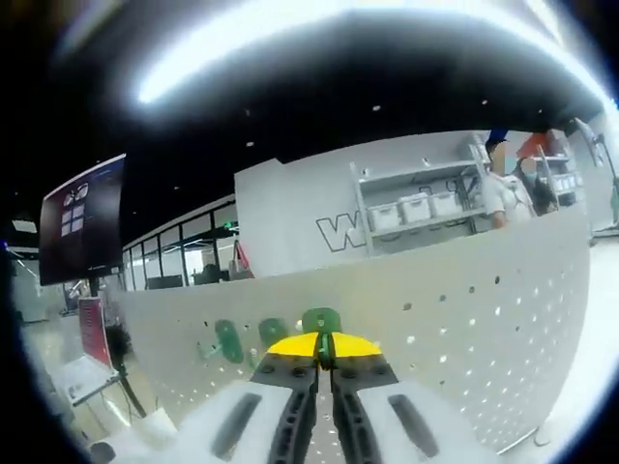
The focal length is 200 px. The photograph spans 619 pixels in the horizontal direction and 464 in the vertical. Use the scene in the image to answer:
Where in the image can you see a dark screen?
(82, 217)

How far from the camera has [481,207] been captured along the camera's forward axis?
192.3 centimetres

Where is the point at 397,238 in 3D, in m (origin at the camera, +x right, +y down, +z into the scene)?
(0.947, 0.008, 2.409)

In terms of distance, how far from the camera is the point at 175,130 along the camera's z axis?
1720mm

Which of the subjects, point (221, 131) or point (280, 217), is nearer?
point (221, 131)

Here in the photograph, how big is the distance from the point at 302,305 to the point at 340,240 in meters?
2.492

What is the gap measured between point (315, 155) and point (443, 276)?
304.2cm

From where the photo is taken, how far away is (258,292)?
151 mm

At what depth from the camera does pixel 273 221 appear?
2678 millimetres

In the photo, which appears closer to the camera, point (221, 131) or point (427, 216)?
point (427, 216)

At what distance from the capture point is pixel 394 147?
2.577 meters

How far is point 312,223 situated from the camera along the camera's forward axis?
2.713 metres

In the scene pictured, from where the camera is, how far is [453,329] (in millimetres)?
118

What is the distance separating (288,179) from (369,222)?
145.8cm

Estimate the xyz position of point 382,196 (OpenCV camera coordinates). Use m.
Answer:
(0.778, -0.520, 2.488)

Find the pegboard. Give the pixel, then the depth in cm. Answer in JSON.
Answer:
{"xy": [464, 329], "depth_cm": 11.5}

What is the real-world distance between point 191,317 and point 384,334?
18.5 cm

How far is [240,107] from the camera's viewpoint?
5.812 ft

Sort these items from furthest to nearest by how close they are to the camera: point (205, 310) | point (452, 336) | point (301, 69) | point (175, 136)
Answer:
point (175, 136), point (301, 69), point (205, 310), point (452, 336)
